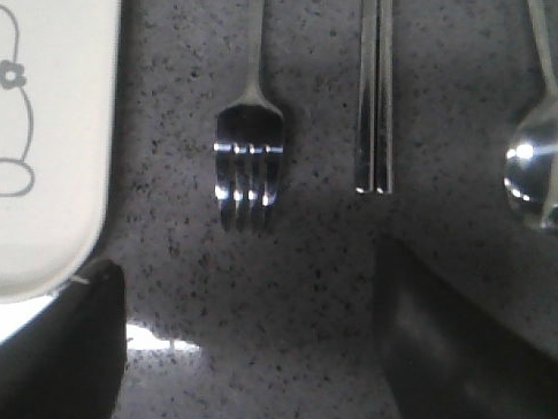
Work out how far left or right the fork seen at column 250, row 127 is from the claw. (Unit: millimetres) Answer in JSON. Use signs: + is right.
=> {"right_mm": -1}
How far must you still advance to be level with the fork seen at column 250, row 127 (millimetres)? Answer in JSON.
=> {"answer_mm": 93}
whats the distance to the spoon from the gripper fingers
(Unit: millimetres) Answer in JSON.
=> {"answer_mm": 146}
